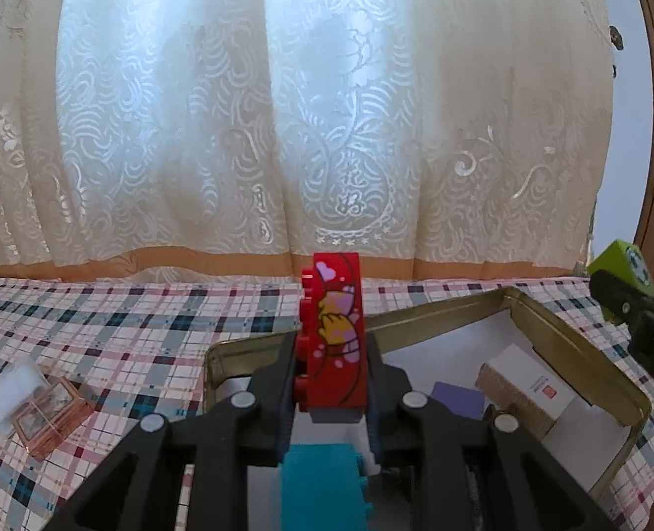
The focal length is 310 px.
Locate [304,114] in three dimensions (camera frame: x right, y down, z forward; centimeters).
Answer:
(-2.2, -14.8, 27.1)

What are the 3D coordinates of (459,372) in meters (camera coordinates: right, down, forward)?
(0.110, 0.089, 0.224)

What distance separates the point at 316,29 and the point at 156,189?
0.253 m

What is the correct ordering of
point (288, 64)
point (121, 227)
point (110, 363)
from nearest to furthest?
point (110, 363) < point (288, 64) < point (121, 227)

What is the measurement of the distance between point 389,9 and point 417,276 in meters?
0.312

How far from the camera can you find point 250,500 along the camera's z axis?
0.128 m

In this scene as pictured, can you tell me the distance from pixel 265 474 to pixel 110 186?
0.346m

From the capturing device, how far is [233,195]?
304 millimetres

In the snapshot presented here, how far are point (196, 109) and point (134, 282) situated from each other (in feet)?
0.742

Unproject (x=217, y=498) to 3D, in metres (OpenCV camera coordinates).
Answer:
(-0.021, 0.045, 0.043)

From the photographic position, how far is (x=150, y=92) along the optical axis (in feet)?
0.873

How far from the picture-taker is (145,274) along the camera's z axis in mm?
347

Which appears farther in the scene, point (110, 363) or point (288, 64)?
point (288, 64)

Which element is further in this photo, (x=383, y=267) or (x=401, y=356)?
(x=383, y=267)

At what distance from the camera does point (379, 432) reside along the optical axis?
0.070 meters

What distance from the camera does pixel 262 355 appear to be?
0.666 ft

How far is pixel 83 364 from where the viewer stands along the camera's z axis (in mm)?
206

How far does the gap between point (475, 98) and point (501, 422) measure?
321 millimetres

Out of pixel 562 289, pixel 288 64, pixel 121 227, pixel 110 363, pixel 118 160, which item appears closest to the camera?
pixel 110 363

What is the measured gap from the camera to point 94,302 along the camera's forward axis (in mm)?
293

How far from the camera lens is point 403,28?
217 mm

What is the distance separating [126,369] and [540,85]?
0.520 m

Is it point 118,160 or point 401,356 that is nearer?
point 401,356
